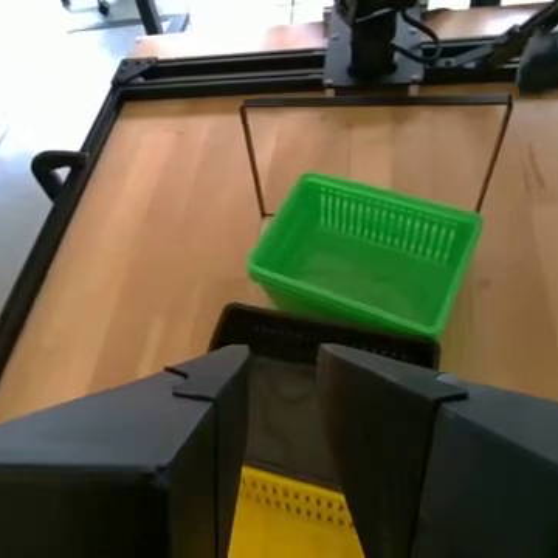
From where the picture was taken, the yellow basket @ x=290, y=516 is about 36 centimetres away.
The TCP must translate sideways to align with the black basket @ x=284, y=335, by 3 centimetres to the right.
The green basket @ x=360, y=258 sits 40 centimetres from the gripper's fingertips.
